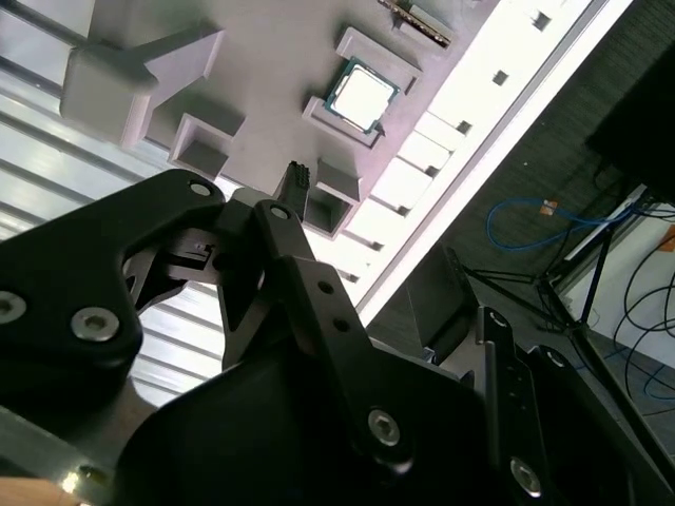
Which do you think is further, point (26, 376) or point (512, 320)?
point (512, 320)

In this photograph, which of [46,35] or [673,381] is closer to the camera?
[46,35]

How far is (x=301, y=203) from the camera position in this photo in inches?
5.19

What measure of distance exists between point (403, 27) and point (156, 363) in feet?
1.305

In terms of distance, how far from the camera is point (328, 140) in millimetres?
306

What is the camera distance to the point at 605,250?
1135 millimetres

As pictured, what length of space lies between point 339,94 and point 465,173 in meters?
0.120

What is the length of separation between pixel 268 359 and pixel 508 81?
286 millimetres

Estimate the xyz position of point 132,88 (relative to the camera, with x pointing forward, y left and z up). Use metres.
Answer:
(0.152, 0.075, 0.059)

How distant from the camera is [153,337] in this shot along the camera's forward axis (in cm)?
42.6

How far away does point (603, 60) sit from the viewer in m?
1.065

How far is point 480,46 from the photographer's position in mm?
276

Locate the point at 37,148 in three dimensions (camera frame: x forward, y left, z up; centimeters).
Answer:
(31.6, 22.9, 7.8)

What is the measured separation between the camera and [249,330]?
10.0cm

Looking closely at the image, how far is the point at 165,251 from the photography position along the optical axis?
0.328 ft

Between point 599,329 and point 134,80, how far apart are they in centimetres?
161.1

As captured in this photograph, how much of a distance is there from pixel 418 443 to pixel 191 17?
28.5 centimetres

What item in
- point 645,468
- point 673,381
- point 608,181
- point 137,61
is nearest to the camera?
point 645,468

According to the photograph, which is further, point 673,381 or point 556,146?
point 673,381

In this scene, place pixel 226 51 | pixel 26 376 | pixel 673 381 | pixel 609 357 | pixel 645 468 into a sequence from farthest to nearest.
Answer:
pixel 673 381 → pixel 609 357 → pixel 226 51 → pixel 645 468 → pixel 26 376

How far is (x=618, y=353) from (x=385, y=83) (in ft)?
5.462

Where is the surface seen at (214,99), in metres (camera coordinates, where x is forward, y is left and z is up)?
(0.290, 0.085, 0.105)

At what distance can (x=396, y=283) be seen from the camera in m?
0.385
